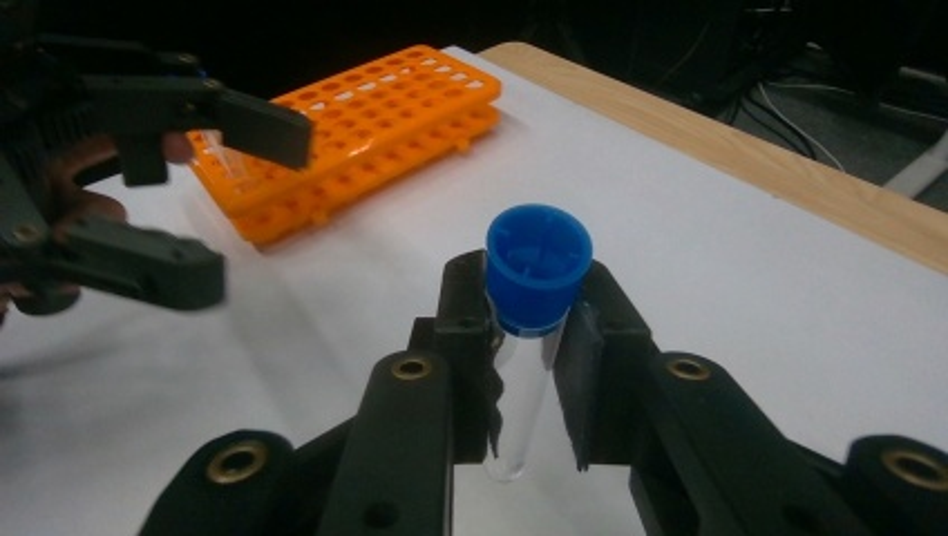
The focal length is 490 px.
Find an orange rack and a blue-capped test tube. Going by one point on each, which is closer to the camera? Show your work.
Orange rack: pixel (399, 110), depth ≈ 38.5 cm
Blue-capped test tube: pixel (537, 240), depth ≈ 8.5 cm
Compare the depths: 8.5 < 38.5
Closer: blue-capped test tube
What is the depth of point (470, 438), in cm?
8.1
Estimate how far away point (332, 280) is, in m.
0.33
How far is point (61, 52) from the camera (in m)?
0.19
